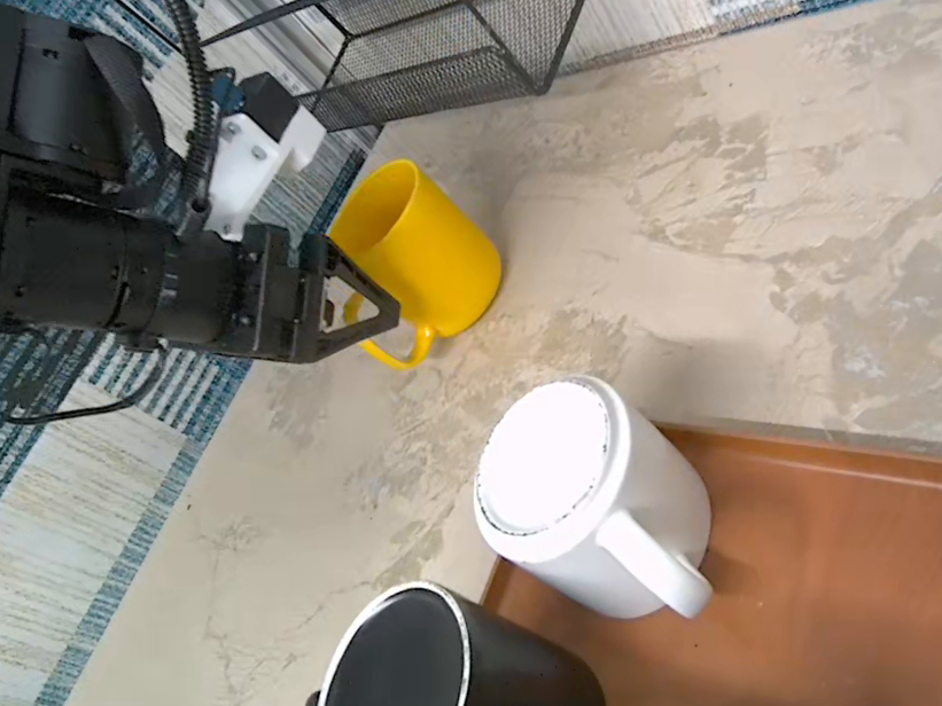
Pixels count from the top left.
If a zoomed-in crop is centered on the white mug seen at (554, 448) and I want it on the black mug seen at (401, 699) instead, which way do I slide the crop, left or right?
left
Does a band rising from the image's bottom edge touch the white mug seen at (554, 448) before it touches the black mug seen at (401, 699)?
no
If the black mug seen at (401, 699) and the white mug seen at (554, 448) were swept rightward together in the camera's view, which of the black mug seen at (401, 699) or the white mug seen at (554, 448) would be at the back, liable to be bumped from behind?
the black mug
